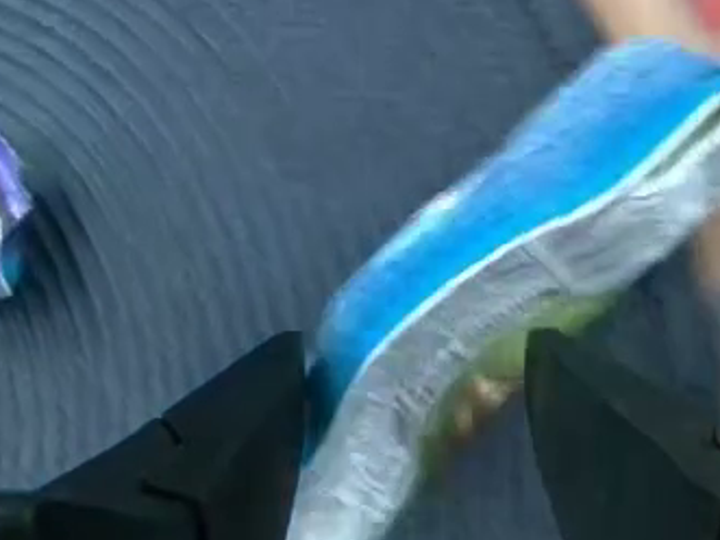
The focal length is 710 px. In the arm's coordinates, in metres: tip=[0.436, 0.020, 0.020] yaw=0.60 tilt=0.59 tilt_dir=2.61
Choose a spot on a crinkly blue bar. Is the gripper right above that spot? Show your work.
Crinkly blue bar: at (525, 281)
Spot straight below the gripper: (420, 365)
Offset right in the image ≈ 0.017 m
Offset up in the image ≈ 0.012 m
Image right, in the arm's axes = (cos(yaw), sin(yaw)) = (cos(0.60), sin(0.60)) = (0.825, 0.565)
Image up, in the arm's axes = (-sin(yaw), cos(yaw)) = (-0.565, 0.825)
Move = offset right × image right + offset up × image up = 0.017 × (0.825, 0.565) + 0.012 × (-0.565, 0.825) = (0.007, 0.020) m
New position = tip + move = (0.436, 0.020) + (0.007, 0.020) = (0.443, 0.040) m
Distance to move = √(0.007² + 0.020²) = 0.021 m
Lined up (within 0.02 m)? 0.021 ≥ 0.02, so no
